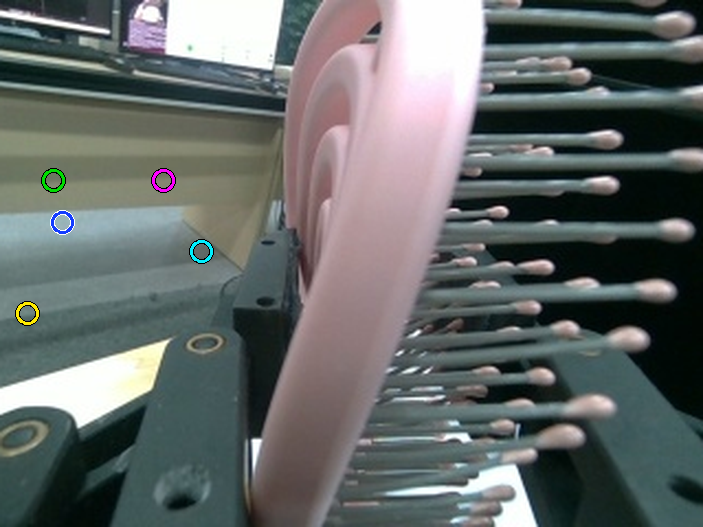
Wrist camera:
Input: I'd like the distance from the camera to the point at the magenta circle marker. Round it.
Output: 1.6 m
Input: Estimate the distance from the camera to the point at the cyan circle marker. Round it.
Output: 2.0 m
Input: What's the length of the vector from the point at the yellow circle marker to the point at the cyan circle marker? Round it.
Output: 0.8 m
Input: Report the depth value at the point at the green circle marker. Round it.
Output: 1.3 m
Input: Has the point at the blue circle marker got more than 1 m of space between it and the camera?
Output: yes
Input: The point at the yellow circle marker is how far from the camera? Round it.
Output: 1.4 m
